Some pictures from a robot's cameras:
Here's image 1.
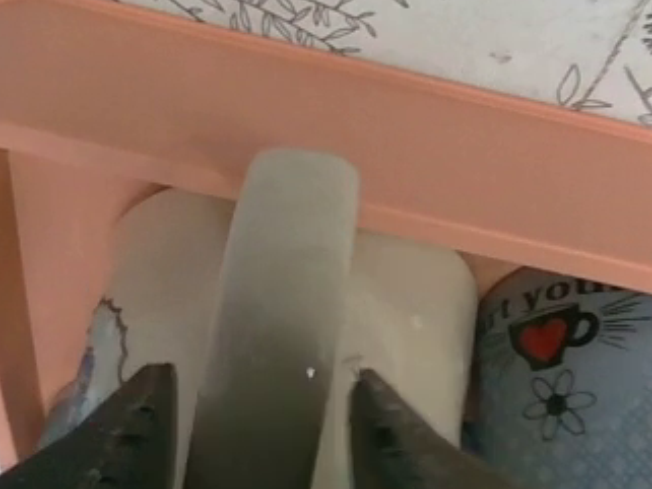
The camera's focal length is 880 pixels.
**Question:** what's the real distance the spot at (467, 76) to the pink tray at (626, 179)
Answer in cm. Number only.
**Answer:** 4.0

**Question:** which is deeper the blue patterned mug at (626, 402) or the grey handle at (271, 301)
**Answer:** blue patterned mug

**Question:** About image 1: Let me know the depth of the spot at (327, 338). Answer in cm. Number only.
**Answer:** 13.1

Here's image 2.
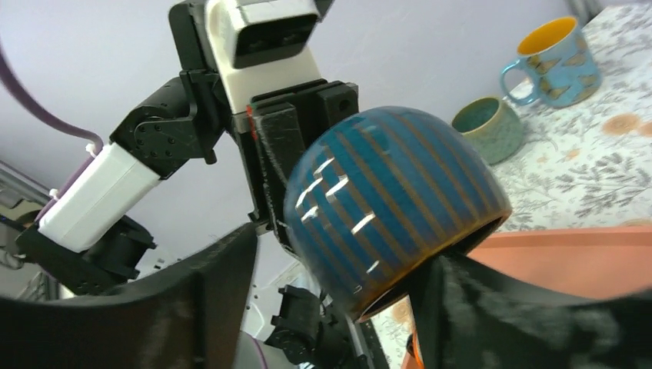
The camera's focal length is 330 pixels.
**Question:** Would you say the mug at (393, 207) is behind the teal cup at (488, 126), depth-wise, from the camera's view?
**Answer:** no

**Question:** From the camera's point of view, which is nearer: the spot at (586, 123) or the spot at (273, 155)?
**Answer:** spot at (273, 155)

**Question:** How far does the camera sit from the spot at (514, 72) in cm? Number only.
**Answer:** 69.3

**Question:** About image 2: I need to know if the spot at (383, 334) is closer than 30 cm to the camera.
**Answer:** no

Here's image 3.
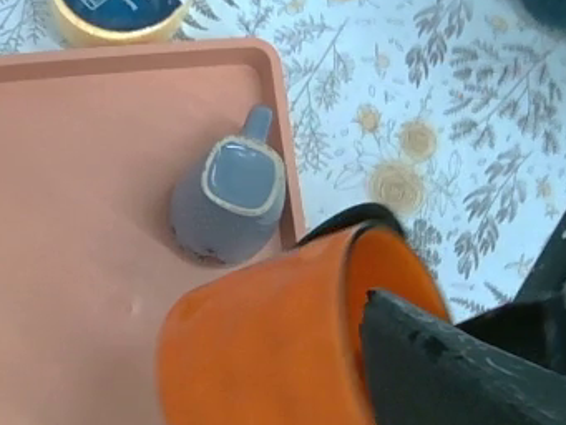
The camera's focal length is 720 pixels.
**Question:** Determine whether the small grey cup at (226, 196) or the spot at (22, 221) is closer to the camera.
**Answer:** small grey cup at (226, 196)

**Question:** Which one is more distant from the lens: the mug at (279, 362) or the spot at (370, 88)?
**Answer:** spot at (370, 88)

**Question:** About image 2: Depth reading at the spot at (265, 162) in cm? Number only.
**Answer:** 18.8

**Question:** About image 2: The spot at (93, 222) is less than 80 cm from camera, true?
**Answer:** yes

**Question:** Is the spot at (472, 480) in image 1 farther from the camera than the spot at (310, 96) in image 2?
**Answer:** no

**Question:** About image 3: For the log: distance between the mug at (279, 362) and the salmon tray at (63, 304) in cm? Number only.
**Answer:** 24.2

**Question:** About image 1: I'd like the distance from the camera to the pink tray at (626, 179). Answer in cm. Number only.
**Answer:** 18.8

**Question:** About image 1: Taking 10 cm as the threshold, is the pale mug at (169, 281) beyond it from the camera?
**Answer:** yes

